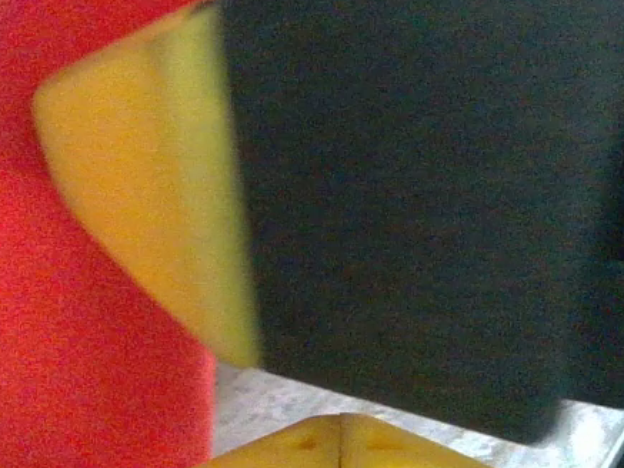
Question: I need to know which is nearer the camera, pixel x=139, y=370 or pixel x=194, y=274.
Answer: pixel x=194, y=274

Question: Depth reading at the red paper located at x=9, y=364? Use cm. Leave out the unit.
Answer: 7.9

Question: Is pixel x=234, y=46 nearer the camera than pixel x=26, y=230 is? True or false?
Answer: true

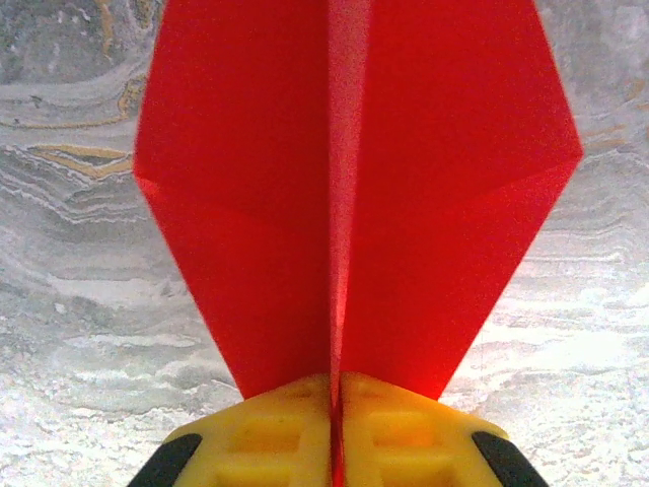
Question: Depth reading at the paper plane located at x=356, y=194? Use cm. Leave out the unit.
Answer: 7.9

